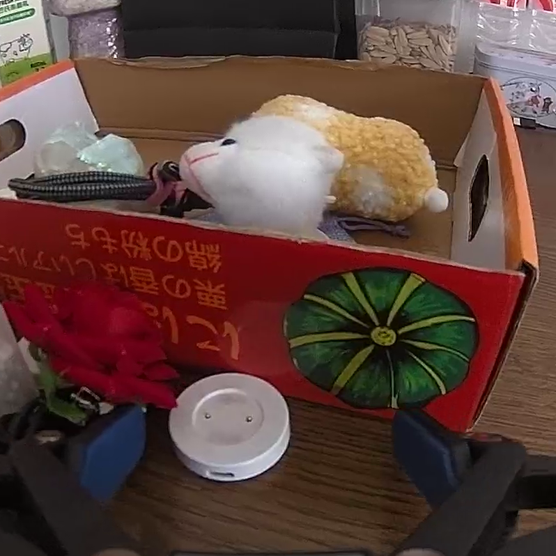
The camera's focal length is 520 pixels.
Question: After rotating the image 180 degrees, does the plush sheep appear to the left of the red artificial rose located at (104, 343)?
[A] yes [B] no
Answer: [A]

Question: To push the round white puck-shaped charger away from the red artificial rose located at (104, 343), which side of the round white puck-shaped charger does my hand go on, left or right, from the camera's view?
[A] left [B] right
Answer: [A]

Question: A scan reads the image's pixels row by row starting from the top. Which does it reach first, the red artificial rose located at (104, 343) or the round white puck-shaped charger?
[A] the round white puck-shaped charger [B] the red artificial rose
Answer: [B]

